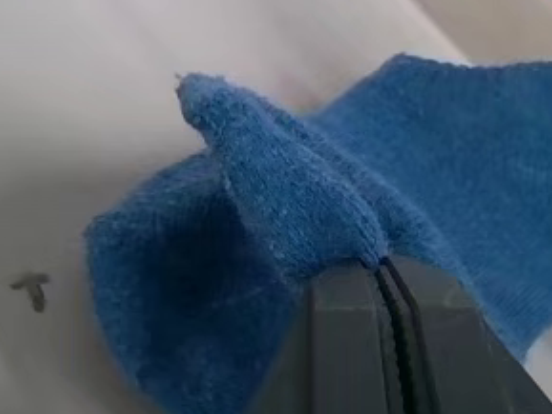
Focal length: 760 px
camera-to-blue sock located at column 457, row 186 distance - 191mm
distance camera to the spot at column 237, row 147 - 110mm
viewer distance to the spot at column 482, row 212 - 188mm
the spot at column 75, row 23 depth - 197mm
